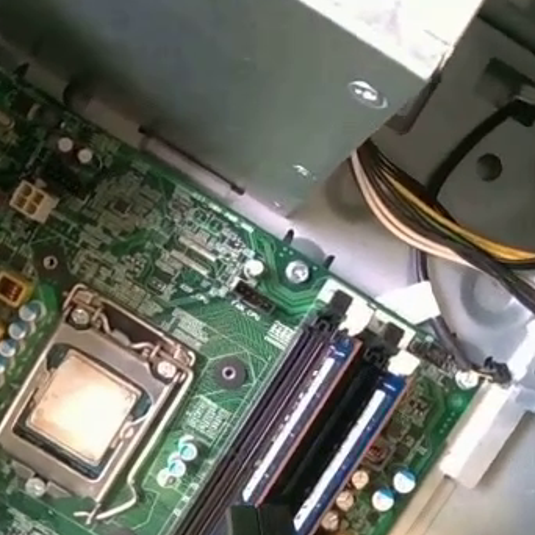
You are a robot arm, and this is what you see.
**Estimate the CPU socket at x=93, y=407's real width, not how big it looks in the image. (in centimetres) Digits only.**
5

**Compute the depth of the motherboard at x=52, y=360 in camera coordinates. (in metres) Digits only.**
0.22

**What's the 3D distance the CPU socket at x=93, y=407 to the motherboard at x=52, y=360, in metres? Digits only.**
0.02

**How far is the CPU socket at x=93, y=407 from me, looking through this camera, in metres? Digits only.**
0.22

